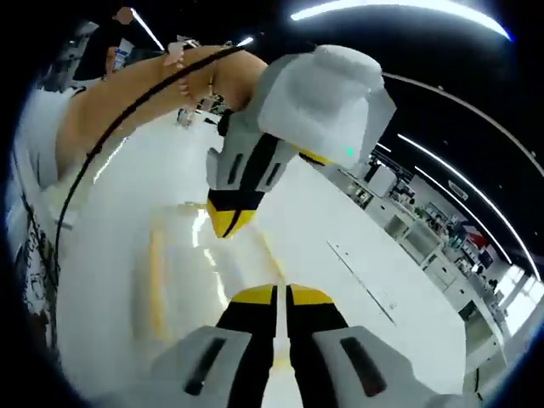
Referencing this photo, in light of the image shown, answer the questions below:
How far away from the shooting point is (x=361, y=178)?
2613 mm

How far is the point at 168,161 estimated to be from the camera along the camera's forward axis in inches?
15.30

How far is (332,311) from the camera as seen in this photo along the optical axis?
0.243 ft

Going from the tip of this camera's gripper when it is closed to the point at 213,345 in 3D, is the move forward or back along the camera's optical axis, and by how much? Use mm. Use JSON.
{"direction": "back", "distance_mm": 83}

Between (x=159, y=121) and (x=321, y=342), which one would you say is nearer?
(x=321, y=342)

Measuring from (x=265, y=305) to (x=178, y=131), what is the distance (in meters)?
0.726

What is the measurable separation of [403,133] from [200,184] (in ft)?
15.209

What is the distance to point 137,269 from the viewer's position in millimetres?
159

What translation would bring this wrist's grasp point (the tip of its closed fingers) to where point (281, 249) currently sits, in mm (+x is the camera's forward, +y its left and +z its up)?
(217, 11, -28)

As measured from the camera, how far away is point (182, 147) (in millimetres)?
491

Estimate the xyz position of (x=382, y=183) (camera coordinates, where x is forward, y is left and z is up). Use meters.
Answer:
(2.284, -1.466, 0.346)

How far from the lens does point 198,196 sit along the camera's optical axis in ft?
1.146

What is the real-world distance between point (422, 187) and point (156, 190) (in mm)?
5076

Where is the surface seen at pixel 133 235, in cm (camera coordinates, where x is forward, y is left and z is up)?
(19.0, 21.6, -4.2)

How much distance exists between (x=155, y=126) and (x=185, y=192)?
16.48 inches

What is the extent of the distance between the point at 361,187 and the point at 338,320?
285.7 cm

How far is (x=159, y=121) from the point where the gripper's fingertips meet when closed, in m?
0.776

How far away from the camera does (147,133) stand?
425mm

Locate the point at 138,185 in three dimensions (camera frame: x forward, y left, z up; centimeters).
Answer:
(26.3, 28.0, 4.1)

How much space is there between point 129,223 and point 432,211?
5.004 m

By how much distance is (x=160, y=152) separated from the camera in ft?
1.287

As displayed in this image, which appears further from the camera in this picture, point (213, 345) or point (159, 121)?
point (159, 121)

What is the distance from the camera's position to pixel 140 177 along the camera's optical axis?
28.3 cm

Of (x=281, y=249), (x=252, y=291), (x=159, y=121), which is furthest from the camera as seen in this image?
(x=159, y=121)

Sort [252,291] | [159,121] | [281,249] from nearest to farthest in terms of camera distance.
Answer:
1. [252,291]
2. [281,249]
3. [159,121]

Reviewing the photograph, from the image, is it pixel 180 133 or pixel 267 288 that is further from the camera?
pixel 180 133
